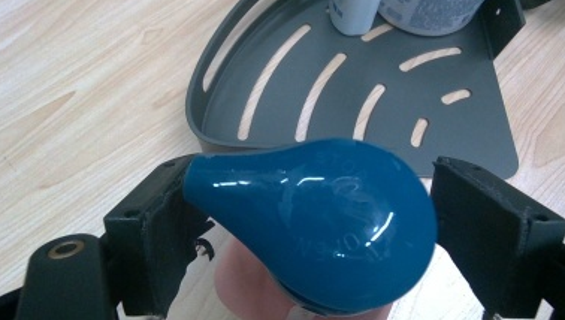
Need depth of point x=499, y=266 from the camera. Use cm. 7 cm
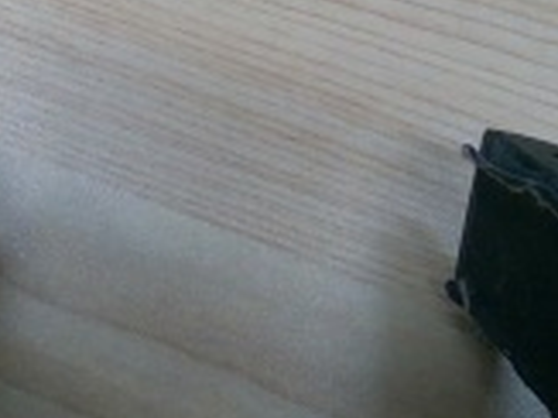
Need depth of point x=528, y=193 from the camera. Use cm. 8 cm
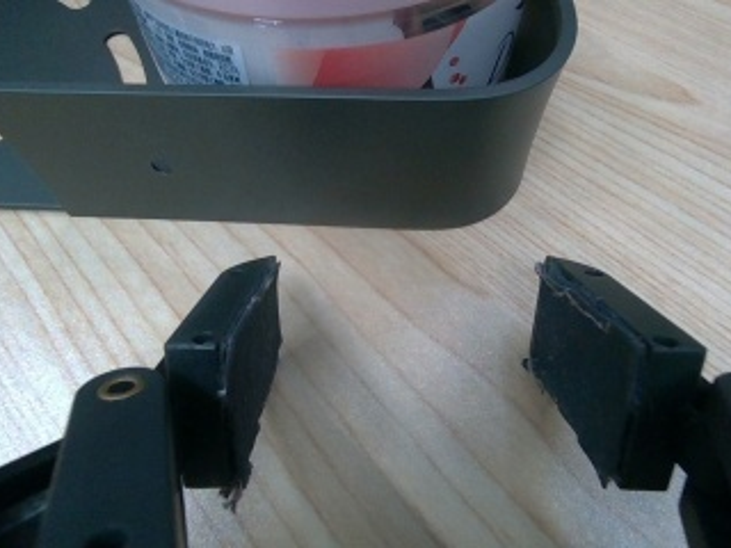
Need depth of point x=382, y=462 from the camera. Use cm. 10 cm
